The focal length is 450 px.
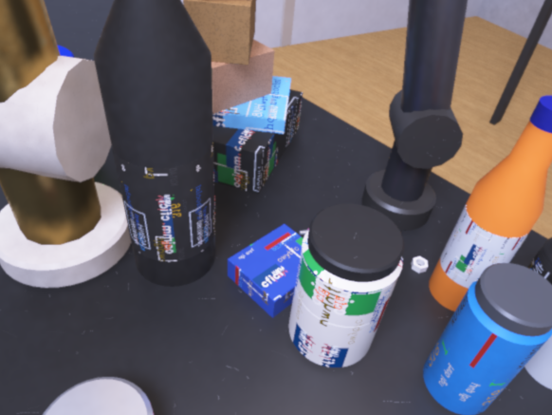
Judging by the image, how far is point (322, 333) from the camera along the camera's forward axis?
0.378 metres

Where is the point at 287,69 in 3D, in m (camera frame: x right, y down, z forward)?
(0.074, -0.854, 2.775)

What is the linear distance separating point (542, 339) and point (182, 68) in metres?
0.320

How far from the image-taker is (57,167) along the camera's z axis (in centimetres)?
36.6

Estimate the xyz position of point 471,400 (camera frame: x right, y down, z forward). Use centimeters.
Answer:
(16.2, 16.0, 36.6)

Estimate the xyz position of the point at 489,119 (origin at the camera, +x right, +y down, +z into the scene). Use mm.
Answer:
(1210, -499, 2509)

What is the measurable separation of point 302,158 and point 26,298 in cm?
39.4

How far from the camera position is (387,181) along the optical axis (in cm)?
54.8

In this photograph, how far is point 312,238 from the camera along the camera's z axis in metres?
0.343

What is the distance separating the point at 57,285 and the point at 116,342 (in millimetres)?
92

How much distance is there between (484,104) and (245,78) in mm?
2466

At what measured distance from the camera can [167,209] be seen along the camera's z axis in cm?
39.7

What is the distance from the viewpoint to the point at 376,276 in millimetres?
329

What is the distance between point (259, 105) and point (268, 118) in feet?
0.103

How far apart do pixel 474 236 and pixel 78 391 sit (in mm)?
363

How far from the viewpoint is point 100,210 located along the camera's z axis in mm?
487

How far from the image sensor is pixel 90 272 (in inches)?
18.07

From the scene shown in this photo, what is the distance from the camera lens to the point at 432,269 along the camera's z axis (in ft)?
1.692
